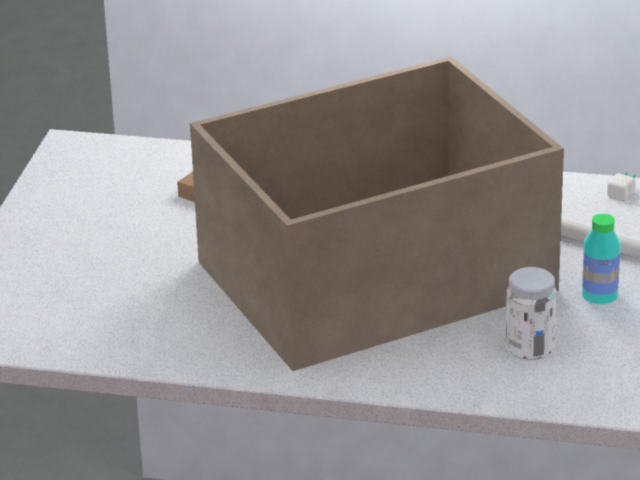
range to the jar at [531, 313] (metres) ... 2.90
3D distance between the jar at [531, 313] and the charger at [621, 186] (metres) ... 0.43
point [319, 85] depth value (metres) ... 3.76
